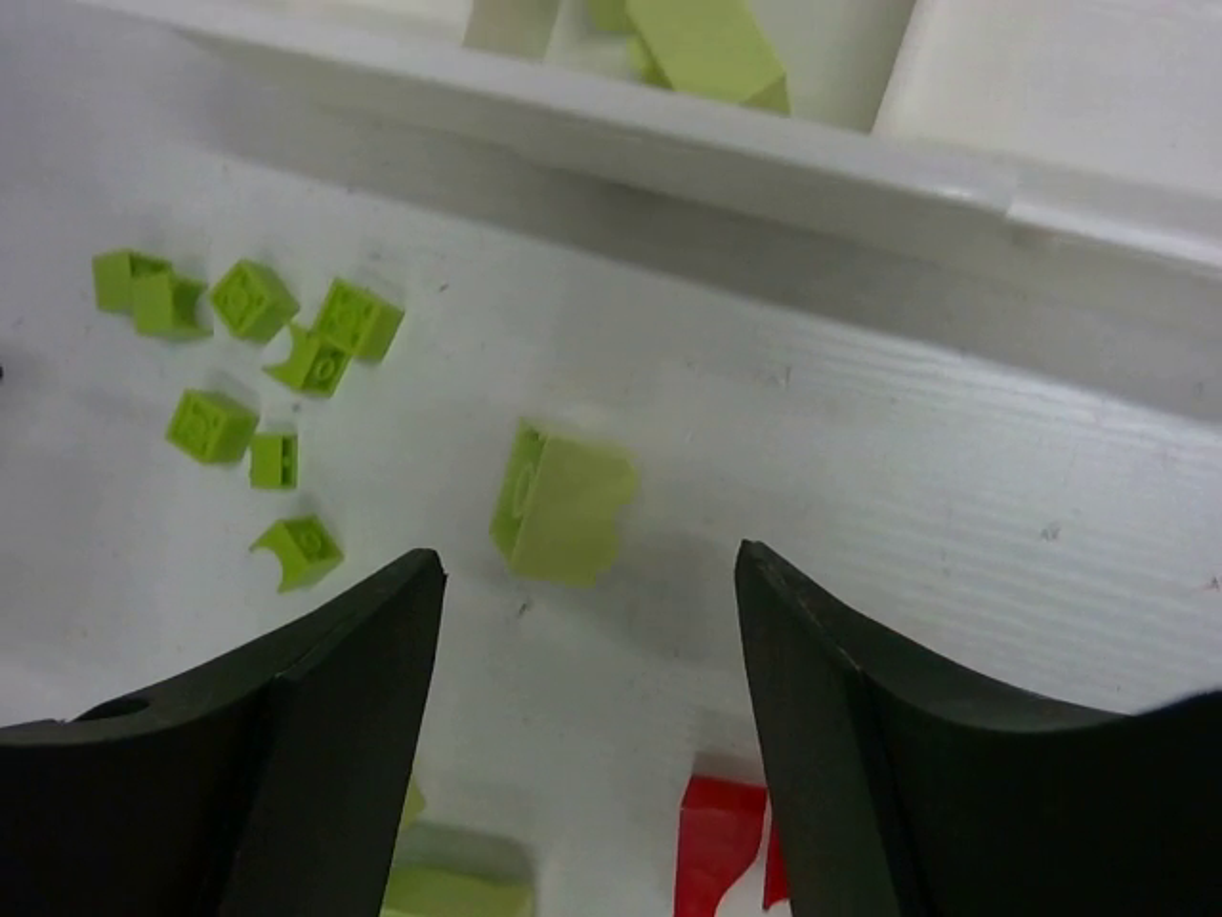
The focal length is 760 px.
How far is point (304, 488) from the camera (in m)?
0.215
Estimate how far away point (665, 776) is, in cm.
18.9
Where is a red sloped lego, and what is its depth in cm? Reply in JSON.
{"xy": [722, 812], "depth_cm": 17.2}
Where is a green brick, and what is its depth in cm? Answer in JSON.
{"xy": [210, 425], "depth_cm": 20.7}
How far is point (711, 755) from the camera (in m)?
0.186
